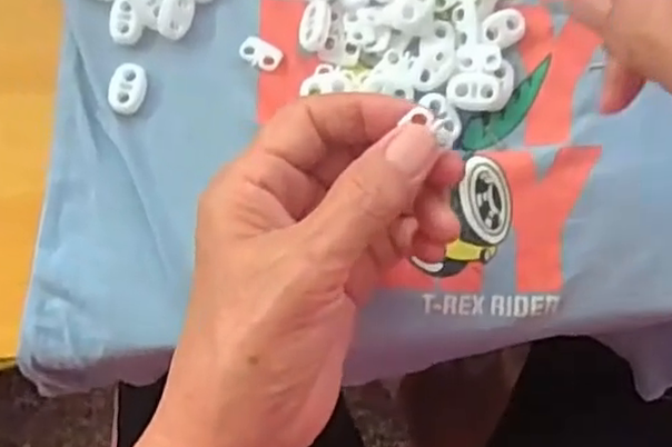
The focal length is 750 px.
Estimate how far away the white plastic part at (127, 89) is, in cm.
33.1
